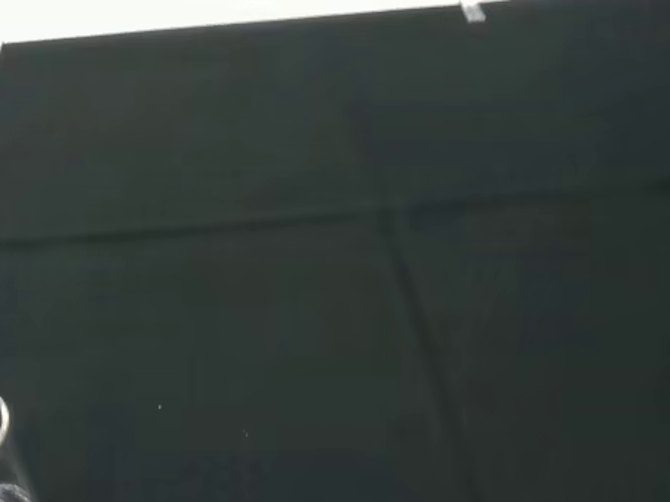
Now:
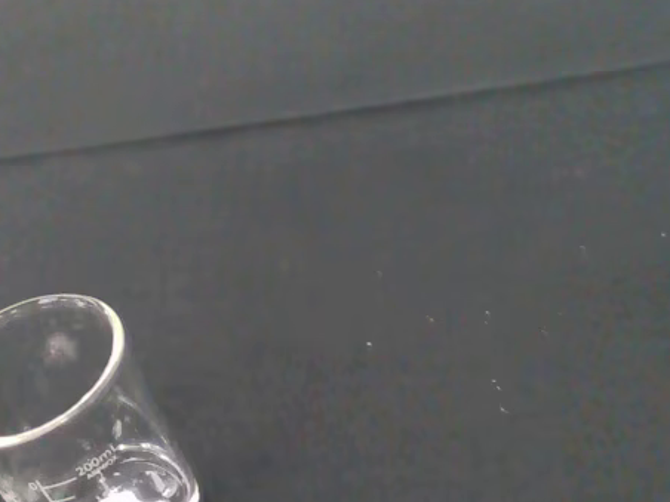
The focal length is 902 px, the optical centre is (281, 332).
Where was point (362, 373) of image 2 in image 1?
[157, 426]
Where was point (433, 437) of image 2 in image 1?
[207, 468]
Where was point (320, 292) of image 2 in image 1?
[123, 367]
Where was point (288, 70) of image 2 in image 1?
[85, 186]
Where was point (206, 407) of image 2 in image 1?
[43, 454]
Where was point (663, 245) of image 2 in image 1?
[350, 335]
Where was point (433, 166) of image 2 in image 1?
[201, 273]
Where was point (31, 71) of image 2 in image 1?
out of view
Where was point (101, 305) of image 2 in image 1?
out of view
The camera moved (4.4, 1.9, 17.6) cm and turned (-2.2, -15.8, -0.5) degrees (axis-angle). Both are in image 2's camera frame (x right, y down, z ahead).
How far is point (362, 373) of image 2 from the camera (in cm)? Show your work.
In image 1: (157, 426)
Lens distortion: small
With the camera's turn undone = (157, 426) rotated by (2.2, 15.8, 0.5) degrees = (407, 391)
Parallax in x = 407 - 362 = 45 px
Pixels from centre = 407 - 281 = 126 px
Depth = (focal length × move right - pixels from centre × move ahead) / parallax = (902 × 4.4 - 126 × 17.6) / 45 = (3968.8 - 2217.6) / 45 = 1751.2 / 45 = 38.9 cm
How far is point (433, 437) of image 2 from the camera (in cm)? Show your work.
In image 1: (207, 468)
Lens distortion: small
With the camera's turn undone = (207, 468) rotated by (2.2, 15.8, 0.5) degrees = (457, 435)
Parallax in x = 457 - 433 = 24 px
Pixels from centre = 457 - 281 = 176 px
Depth = (focal length × move right - pixels from centre × move ahead) / parallax = (902 × 4.4 - 176 × 17.6) / 24 = (3968.8 - 3097.6) / 24 = 871.2 / 24 = 36.3 cm
